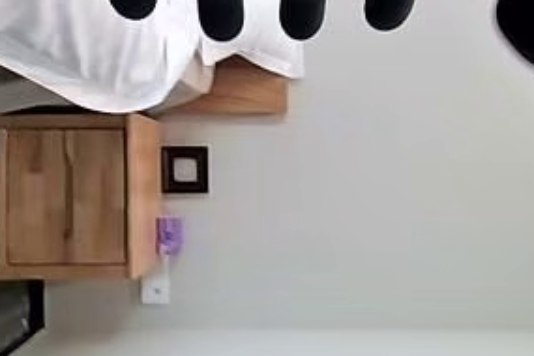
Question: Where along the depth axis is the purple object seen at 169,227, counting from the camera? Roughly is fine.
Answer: roughly 1.59 metres

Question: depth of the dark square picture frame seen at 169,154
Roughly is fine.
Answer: roughly 1.66 metres

